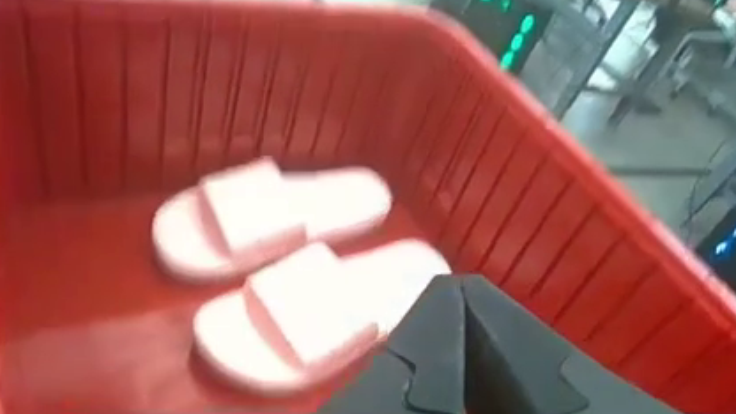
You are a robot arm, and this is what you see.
Does the camera see point (726,168) at a greater distance than point (621,266)? Answer: Yes.
Is the camera more than 400 mm away from point (266,262)? Answer: Yes.
Compute the norm of the vector from point (260,260) to point (508,36). Answer: About 3360 mm.
Between point (542,223) and point (266,262), how far is it? Answer: I'd say 254 mm.
